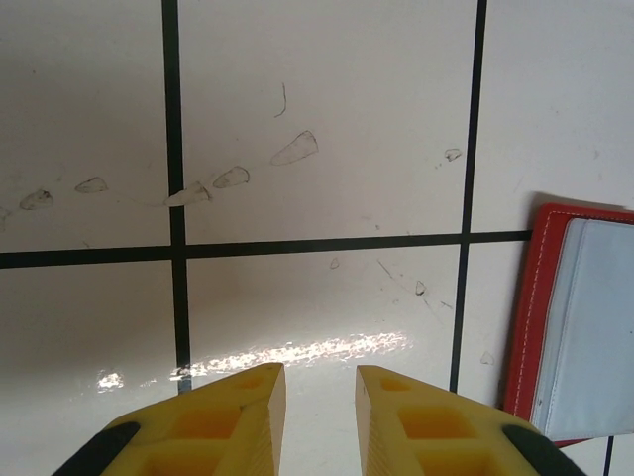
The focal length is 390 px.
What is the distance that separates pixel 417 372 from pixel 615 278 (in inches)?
3.73

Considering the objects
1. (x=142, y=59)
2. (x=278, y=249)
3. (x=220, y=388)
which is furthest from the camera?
(x=278, y=249)

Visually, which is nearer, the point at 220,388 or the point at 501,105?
the point at 220,388

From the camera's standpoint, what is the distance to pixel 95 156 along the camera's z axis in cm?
10.0

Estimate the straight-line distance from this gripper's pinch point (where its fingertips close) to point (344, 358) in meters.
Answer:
0.042

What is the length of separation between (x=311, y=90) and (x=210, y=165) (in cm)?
3.7

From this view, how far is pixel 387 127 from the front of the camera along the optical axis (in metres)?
0.127

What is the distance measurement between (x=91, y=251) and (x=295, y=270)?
5.7 cm

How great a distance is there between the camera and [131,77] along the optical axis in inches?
3.94

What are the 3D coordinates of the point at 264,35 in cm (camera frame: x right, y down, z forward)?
(-1.4, -5.8, 10.9)

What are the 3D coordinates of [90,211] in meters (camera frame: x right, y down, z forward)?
(-0.059, -0.007, 0.102)

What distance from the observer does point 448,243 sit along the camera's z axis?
5.58 inches

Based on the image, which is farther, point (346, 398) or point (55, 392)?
point (346, 398)

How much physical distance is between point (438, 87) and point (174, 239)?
0.320 ft

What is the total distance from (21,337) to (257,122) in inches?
3.34

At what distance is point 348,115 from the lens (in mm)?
121

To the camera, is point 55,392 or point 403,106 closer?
point 55,392

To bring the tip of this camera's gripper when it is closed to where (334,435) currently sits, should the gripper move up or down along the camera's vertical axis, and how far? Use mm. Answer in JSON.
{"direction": "down", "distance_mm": 35}

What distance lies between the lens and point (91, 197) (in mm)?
101

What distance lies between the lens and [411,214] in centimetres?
13.5

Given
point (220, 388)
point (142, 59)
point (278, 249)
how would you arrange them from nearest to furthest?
point (220, 388) < point (142, 59) < point (278, 249)

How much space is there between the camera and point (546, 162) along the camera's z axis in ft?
0.497

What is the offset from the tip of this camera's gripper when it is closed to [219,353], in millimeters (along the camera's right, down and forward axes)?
(-31, 0, 26)

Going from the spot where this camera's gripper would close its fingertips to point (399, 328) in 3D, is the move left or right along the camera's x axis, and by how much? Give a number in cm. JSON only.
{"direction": "right", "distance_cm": 2.9}

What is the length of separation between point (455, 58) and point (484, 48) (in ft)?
0.043

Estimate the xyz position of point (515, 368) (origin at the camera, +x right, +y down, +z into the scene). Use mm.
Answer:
(80, 51, 156)

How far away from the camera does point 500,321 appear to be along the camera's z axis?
156mm
